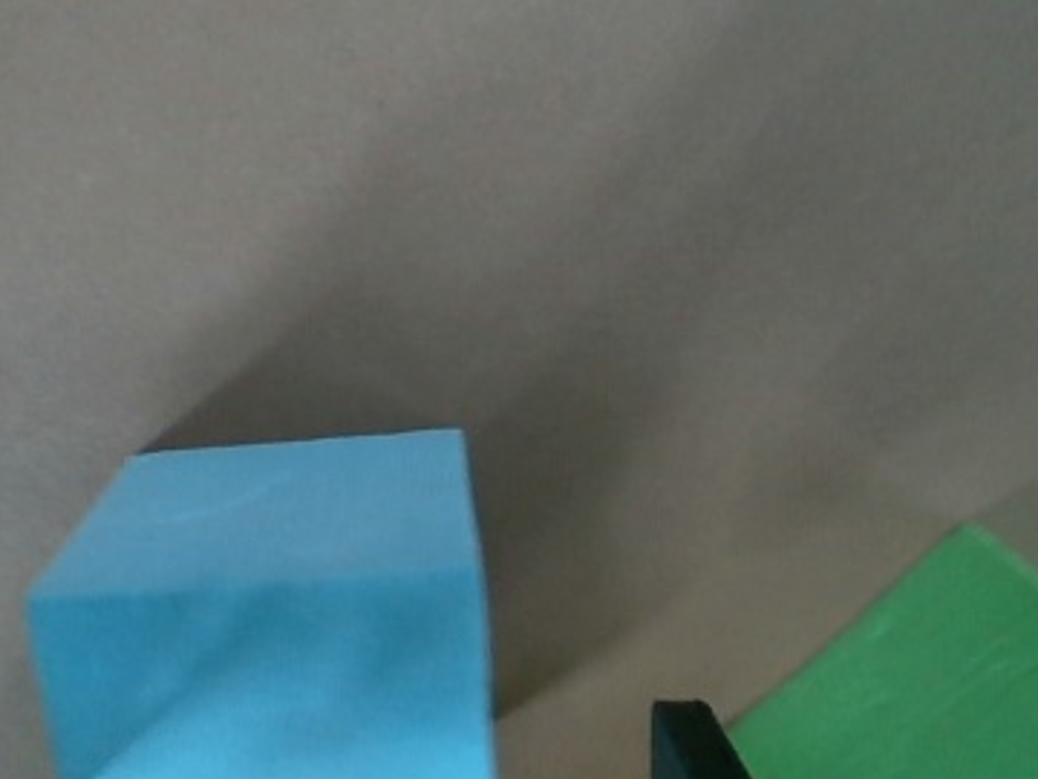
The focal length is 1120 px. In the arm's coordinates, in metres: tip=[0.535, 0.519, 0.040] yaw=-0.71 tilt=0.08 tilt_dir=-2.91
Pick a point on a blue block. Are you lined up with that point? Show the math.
Blue block: pixel (281, 716)
Spot straight below the gripper: (322, 722)
Offset right in the picture ≈ -0.003 m
Offset up in the picture ≈ 0.012 m
Picture right, in the arm's axes = (cos(yaw), sin(yaw)) = (cos(-0.71), sin(-0.71)) = (0.758, -0.652)
Picture up, in the arm's axes = (-sin(yaw), cos(yaw)) = (0.652, 0.758)
Move = offset right × picture right + offset up × picture up = -0.003 × (0.758, -0.652) + 0.012 × (0.652, 0.758) = (0.006, 0.011) m
New position = tip + move = (0.535, 0.519) + (0.006, 0.011) = (0.541, 0.530) m
Distance to move = √(0.006² + 0.011²) = 0.013 m
Lined up (within 0.02 m)? 0.013 < 0.02, so yes
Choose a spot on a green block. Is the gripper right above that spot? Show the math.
Green block: pixel (981, 748)
Spot straight below the gripper: (322, 722)
Offset right in the picture ≈ 0.096 m
Offset up in the picture ≈ -0.004 m
Picture right, in the arm's axes = (cos(yaw), sin(yaw)) = (cos(-0.71), sin(-0.71)) = (0.758, -0.652)
Picture up, in the arm's axes = (-sin(yaw), cos(yaw)) = (0.652, 0.758)
Move = offset right × picture right + offset up × picture up = 0.096 × (0.758, -0.652) + (-0.004) × (0.652, 0.758) = (0.070, -0.066) m
New position = tip + move = (0.535, 0.519) + (0.070, -0.066) = (0.605, 0.453) m
Distance to move = √(0.070² + (-0.066)²) = 0.096 m
Lined up (within 0.02 m)? 0.096 ≥ 0.02, so no
